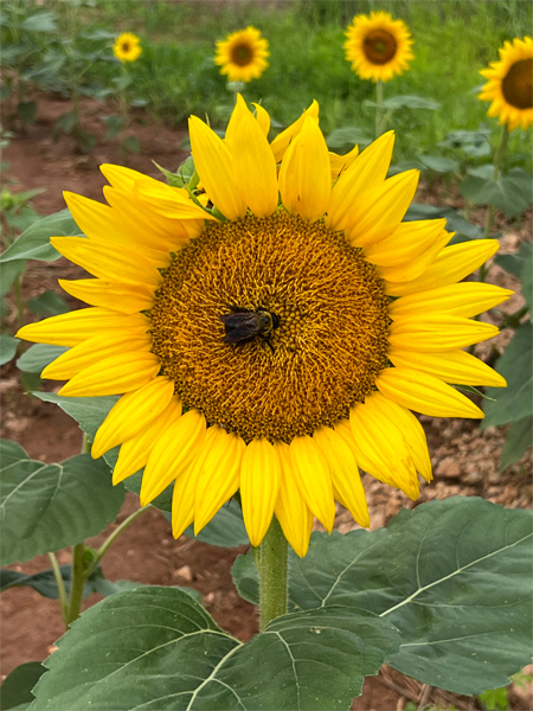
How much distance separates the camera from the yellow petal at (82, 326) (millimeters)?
425
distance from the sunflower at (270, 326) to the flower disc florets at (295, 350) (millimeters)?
14
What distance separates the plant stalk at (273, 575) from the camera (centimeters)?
46.8
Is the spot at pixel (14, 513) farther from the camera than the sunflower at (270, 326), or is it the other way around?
spot at pixel (14, 513)
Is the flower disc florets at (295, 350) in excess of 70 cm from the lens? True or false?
false
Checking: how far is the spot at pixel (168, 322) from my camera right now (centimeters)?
44.0
